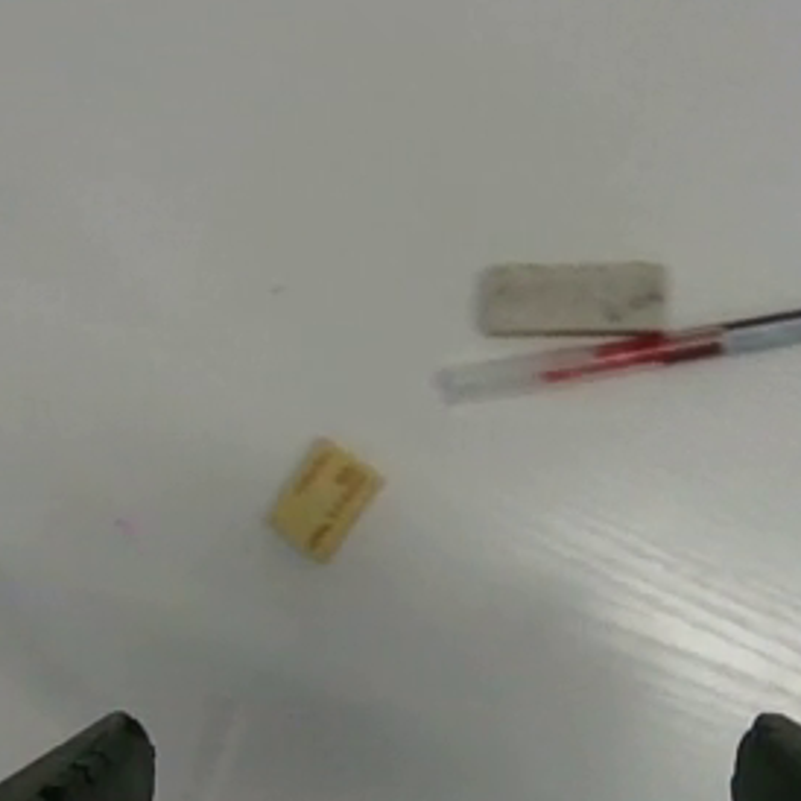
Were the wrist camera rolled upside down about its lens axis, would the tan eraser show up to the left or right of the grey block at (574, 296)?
right
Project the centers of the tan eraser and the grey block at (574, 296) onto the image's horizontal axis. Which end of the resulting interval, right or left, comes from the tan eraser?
left
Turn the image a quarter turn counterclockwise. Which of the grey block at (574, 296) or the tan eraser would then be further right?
the tan eraser
